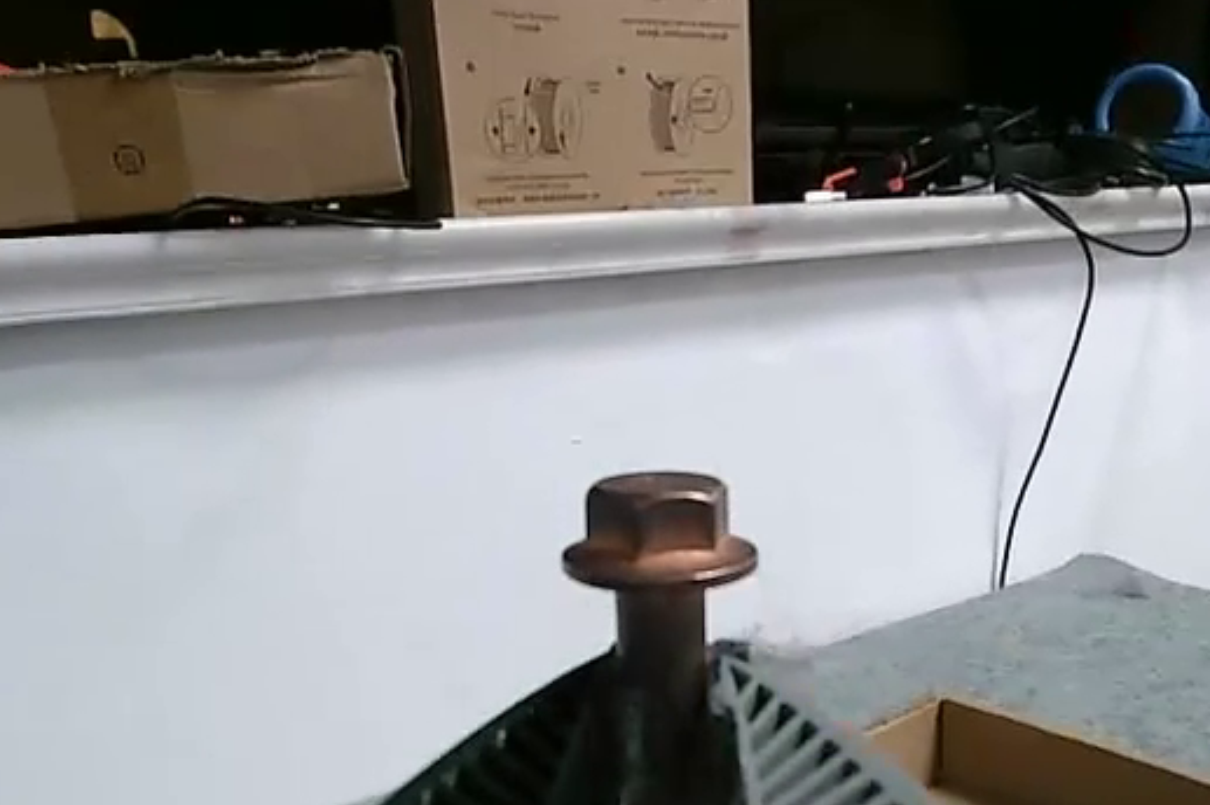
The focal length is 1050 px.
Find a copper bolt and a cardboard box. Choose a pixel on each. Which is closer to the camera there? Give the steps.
Copper bolt: at (661, 546), depth: about 11.7 cm
Cardboard box: at (26, 148), depth: about 40.0 cm
Comparison: 11.7 < 40.0
Closer: copper bolt
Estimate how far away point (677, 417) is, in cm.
59.3
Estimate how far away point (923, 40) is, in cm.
80.1
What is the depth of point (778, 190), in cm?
67.9
